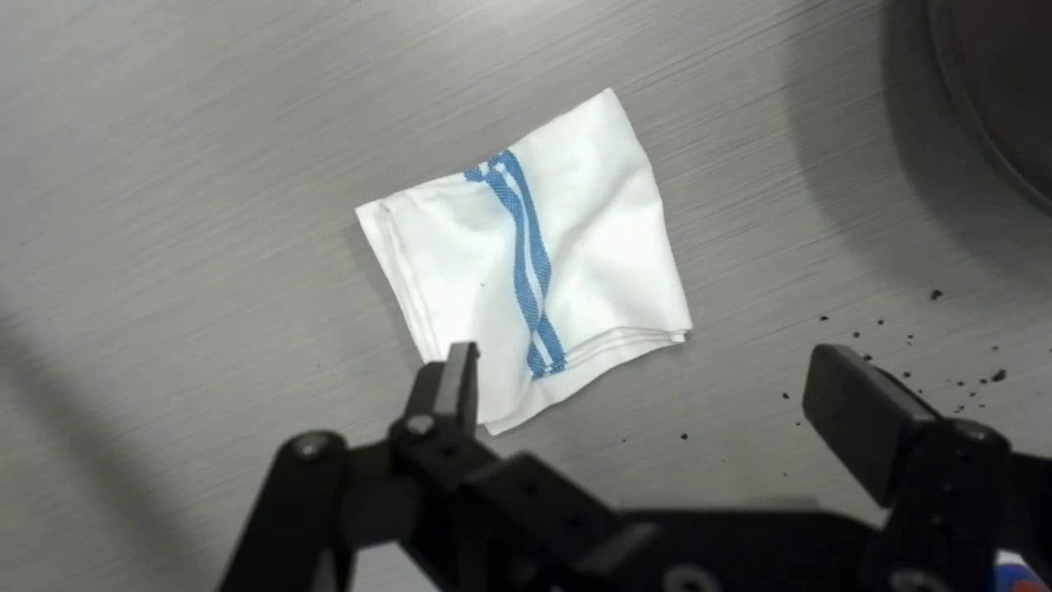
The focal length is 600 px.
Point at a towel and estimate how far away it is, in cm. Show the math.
Position in the image: (520, 245)
Edge pixels: (409, 329), (662, 210)
Apparent span = √((662 − 409)² + (329 − 210)²) = 280 px
Real span ≈ 16.5 cm
Distance = focal length × real span ÷ apparent span = 600 × 16.5 ÷ 280 = 35.4 cm
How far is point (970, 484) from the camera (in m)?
0.096
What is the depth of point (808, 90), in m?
0.324
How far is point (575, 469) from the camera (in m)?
0.404
